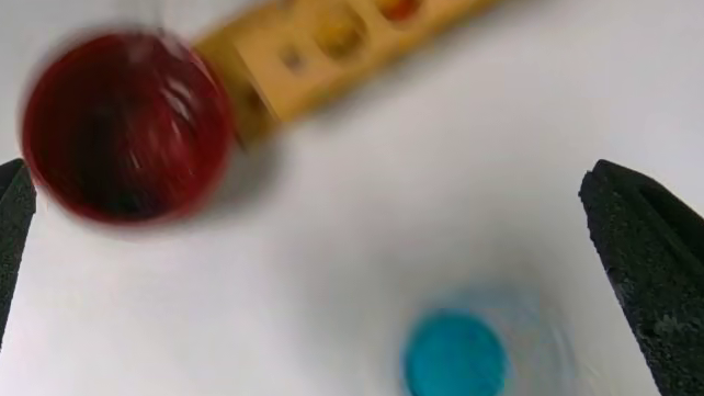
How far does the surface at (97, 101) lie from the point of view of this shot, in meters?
0.325 meters
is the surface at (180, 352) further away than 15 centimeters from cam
Yes
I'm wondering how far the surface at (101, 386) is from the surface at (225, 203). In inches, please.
4.4 inches
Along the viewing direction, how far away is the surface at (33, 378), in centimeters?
32.8 centimeters
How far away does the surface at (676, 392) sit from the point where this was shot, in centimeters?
10.2 centimeters
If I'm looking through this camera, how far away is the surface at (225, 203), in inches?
14.2 inches
